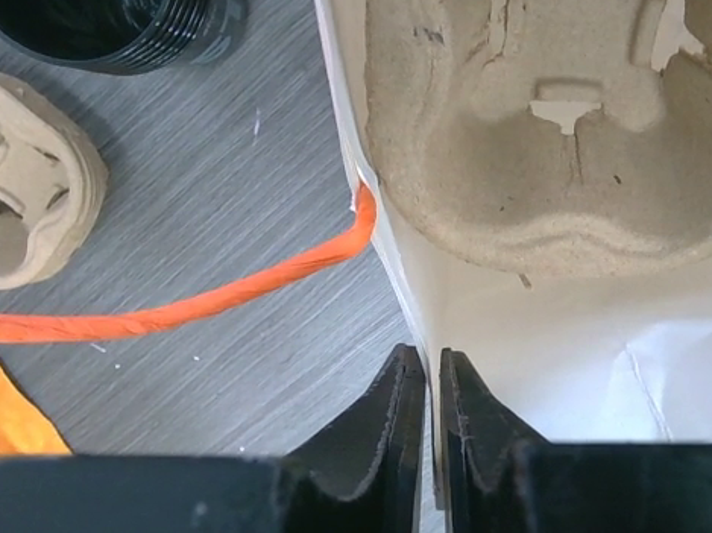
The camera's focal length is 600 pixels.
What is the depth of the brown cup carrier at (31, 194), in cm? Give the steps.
Actual span ≈ 10.4 cm
Endpoints: (31, 88), (31, 281)
Span in the image = 281 − 88 = 193 px
Distance = focal length × actual span / span in the image = 600 × 10.4 / 193 = 32.3 cm
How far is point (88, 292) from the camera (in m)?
0.40
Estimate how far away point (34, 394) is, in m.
0.41
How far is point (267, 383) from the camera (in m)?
0.41
